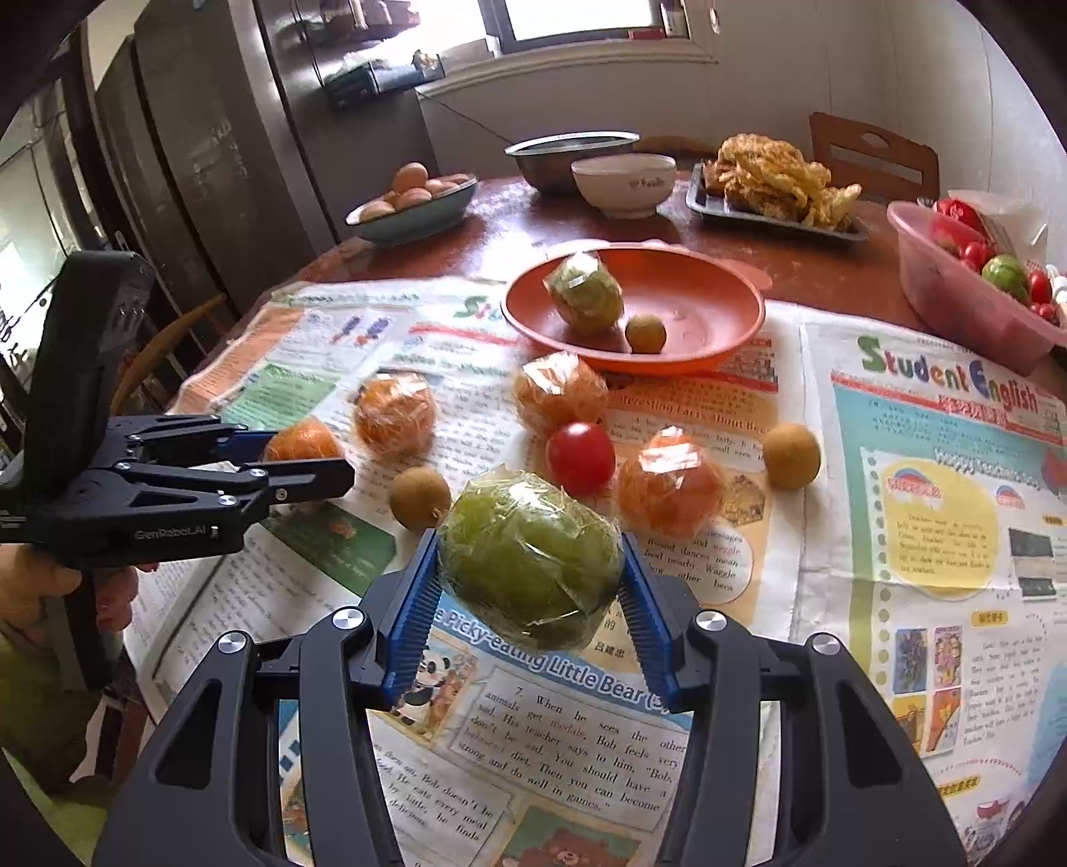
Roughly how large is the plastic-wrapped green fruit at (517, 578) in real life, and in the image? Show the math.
Physical size ≈ 3.8 cm
Edges: (488, 626), (569, 497)
Size in the image = √((569 − 488)² + (626 − 497)²) = 152 px
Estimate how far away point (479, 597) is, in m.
0.092
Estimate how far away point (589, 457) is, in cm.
15.5
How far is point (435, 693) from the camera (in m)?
0.121
